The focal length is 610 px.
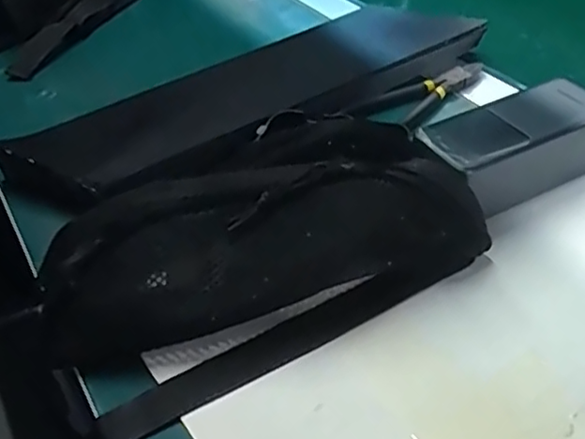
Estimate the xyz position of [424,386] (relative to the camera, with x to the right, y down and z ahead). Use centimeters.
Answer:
(6.8, 8.6, 31.0)

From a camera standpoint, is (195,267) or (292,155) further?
(292,155)

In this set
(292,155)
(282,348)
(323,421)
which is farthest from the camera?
(292,155)

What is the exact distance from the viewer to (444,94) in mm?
493

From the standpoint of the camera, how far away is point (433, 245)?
35.9cm

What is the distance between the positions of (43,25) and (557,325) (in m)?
0.59

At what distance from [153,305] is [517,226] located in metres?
0.23

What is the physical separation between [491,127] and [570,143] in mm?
52

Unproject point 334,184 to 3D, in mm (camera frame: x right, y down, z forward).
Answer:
(24, -20, 351)

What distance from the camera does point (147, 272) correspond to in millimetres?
344

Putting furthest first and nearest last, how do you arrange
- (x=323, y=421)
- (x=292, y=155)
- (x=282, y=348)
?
(x=292, y=155)
(x=282, y=348)
(x=323, y=421)

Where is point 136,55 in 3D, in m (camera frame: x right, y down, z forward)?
(-0.173, -0.182, 0.687)

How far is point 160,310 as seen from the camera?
34.4 centimetres

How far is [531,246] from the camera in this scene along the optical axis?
0.37 metres

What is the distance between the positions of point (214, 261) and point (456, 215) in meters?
0.14

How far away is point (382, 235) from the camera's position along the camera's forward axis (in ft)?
1.16

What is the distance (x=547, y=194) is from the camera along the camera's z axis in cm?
39.3

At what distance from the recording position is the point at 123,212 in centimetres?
35.7

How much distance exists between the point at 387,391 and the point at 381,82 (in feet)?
0.90

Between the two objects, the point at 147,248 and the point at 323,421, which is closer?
the point at 323,421

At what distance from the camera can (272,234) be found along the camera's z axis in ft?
1.15

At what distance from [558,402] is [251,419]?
154mm
